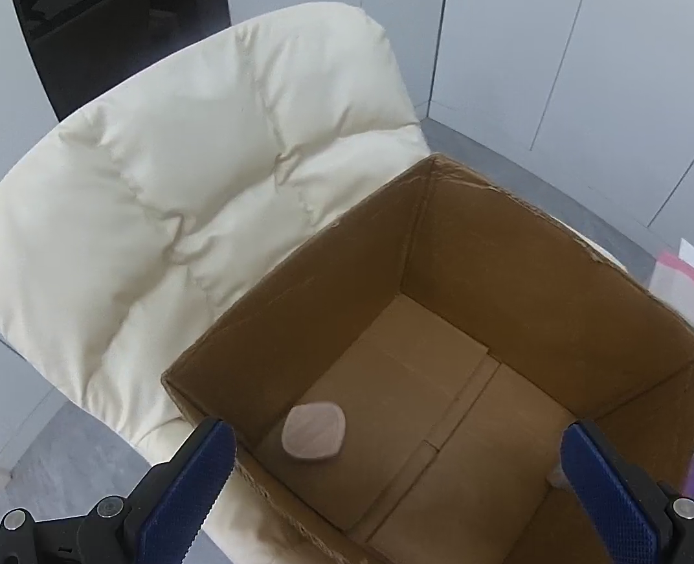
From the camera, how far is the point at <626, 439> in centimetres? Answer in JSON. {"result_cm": 27.2}
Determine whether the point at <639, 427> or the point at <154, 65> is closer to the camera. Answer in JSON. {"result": "point at <639, 427>"}
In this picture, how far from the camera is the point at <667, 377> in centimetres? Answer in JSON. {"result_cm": 26.1}
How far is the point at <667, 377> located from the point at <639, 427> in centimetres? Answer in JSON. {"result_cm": 5.2}
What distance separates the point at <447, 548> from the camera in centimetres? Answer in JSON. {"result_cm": 32.0}
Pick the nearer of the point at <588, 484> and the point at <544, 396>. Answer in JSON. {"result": "point at <588, 484>"}
